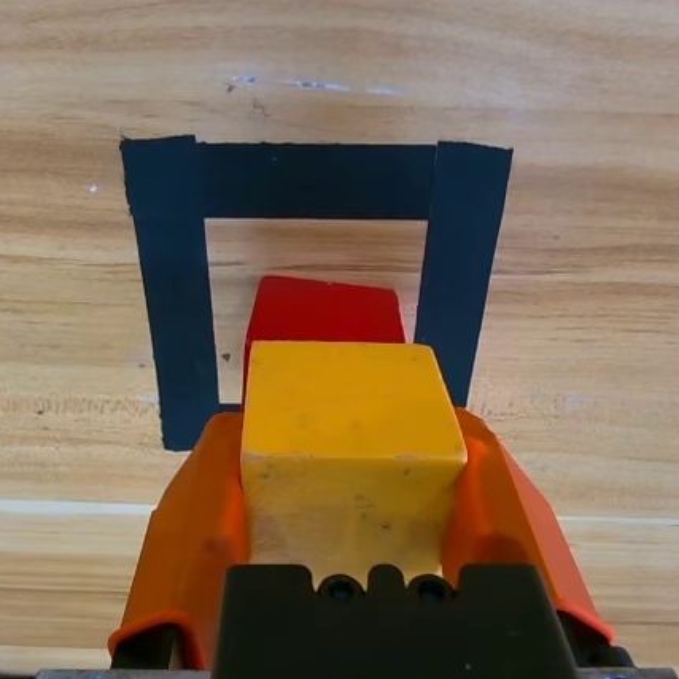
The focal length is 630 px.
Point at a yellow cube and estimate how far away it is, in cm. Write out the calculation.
Pixel: (352, 452)
Edge pixels: (242, 461), (465, 461)
Size in pixels = 465 - 242 = 223 px
Real size ≈ 4.0 cm
Distance from the camera = focal length * real size / size in pixels = 630 * 4.0 / 223 = 11.3 cm
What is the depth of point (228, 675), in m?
0.07
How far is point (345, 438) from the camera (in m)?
0.12
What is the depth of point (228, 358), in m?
0.20
